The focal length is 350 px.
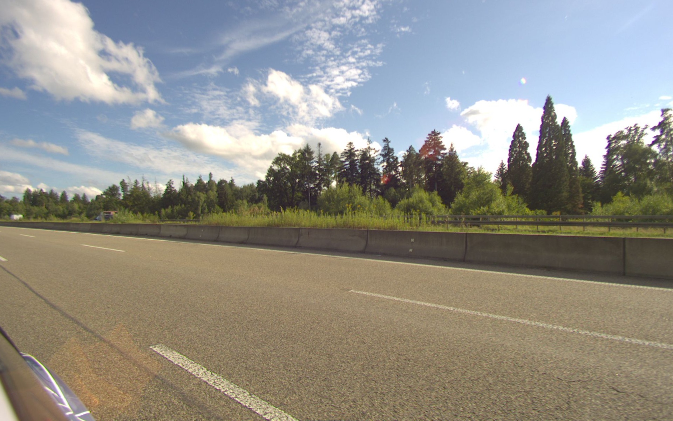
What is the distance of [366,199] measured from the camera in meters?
42.9

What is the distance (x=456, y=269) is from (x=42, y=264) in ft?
40.8

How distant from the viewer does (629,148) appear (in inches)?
3149

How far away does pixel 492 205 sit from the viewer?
37982 mm

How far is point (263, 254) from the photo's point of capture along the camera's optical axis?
41.3 feet

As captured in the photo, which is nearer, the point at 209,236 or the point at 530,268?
the point at 530,268

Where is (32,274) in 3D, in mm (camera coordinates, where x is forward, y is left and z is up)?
(9135, 7795, -1645)

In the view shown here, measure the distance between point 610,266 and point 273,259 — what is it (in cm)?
877

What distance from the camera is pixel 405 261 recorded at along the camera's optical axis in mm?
10280

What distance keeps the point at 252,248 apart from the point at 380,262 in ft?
22.2

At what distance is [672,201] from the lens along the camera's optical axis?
3375 cm

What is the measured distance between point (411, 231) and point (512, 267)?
3.79m

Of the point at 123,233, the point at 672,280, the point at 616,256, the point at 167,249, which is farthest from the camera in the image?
the point at 123,233

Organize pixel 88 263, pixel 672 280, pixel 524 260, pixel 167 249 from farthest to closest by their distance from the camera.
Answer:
pixel 167 249 > pixel 88 263 > pixel 524 260 > pixel 672 280

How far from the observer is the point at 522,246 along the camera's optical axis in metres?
9.09

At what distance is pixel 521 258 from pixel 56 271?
12.5m

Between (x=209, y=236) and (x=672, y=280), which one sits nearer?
(x=672, y=280)

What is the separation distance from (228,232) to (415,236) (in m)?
10.7

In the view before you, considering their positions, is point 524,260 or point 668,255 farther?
point 524,260

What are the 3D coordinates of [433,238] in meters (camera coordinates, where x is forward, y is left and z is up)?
(10.72, -3.14, -0.87)

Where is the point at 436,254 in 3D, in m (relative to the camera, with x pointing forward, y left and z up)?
(10.48, -3.14, -1.33)

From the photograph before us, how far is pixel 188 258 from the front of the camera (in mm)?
12011

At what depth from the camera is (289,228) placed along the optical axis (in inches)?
593
